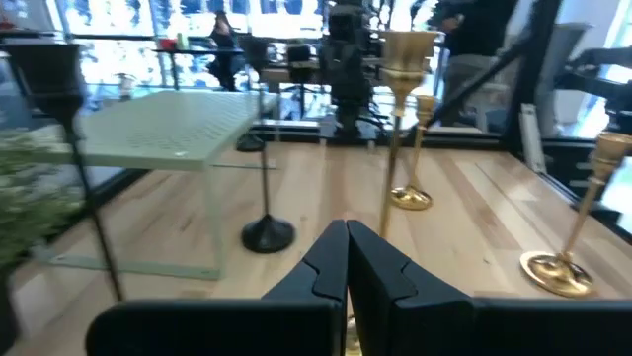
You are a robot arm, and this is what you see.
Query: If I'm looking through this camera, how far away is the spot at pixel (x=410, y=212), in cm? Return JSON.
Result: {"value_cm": 48.4}
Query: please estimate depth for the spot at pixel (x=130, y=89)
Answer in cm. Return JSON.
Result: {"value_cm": 359.9}
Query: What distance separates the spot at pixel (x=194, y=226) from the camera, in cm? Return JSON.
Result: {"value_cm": 43.6}
